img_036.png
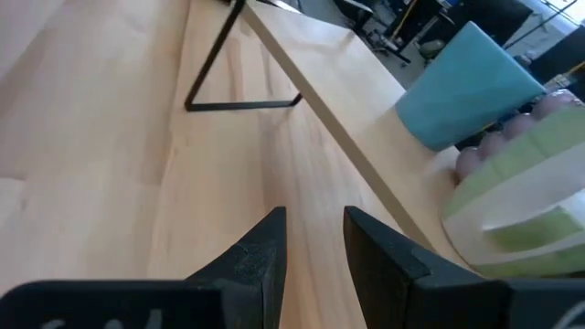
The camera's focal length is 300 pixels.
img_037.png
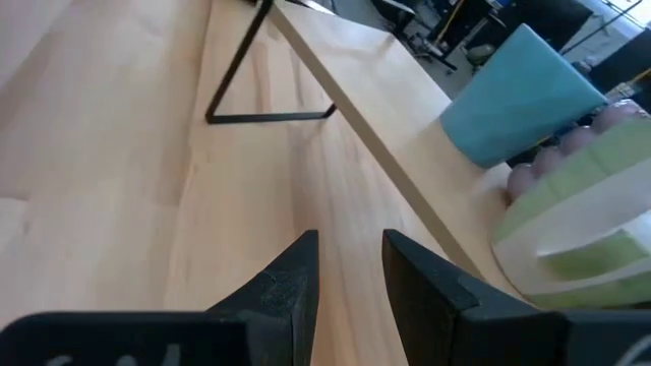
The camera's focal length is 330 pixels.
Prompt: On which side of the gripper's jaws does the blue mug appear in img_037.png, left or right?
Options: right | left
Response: right

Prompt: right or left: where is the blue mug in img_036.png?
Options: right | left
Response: right

